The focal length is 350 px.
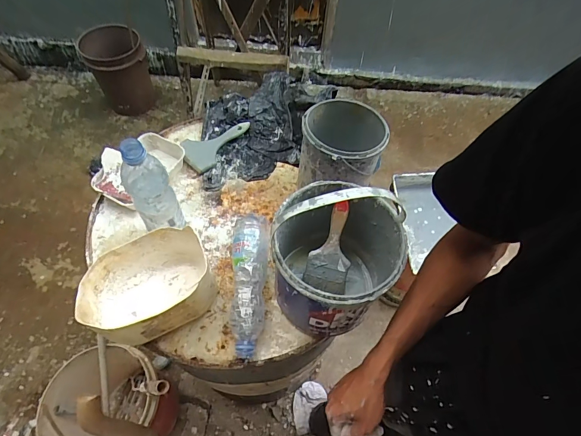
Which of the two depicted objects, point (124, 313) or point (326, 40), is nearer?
point (124, 313)

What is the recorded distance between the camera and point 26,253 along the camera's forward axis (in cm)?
166.8

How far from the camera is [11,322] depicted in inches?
59.22

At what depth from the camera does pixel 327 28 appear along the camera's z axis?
2376 mm

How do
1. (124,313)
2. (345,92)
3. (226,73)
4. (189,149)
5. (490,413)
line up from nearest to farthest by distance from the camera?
(490,413)
(124,313)
(189,149)
(226,73)
(345,92)

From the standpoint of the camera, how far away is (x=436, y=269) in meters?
0.461

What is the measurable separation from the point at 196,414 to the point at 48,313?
0.795m

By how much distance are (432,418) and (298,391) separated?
3.291ft

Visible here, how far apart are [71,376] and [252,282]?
0.889 metres

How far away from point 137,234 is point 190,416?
95.6 centimetres

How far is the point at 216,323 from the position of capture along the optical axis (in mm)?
596

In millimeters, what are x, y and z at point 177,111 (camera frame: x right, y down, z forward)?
(-697, -657, 2152)

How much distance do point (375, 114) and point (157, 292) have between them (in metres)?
0.510

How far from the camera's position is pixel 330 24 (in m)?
2.354

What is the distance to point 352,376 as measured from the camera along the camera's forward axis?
48.1 cm

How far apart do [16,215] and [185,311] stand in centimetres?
178.3

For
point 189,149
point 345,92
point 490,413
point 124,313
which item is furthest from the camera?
point 345,92

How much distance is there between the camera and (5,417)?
1.322 metres

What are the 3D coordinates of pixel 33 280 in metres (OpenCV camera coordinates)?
(-1.181, 0.288, 1.598)

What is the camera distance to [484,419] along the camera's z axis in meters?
0.421

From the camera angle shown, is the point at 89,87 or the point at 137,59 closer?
the point at 137,59

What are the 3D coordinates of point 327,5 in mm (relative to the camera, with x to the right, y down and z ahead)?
(237, -1372, 2251)
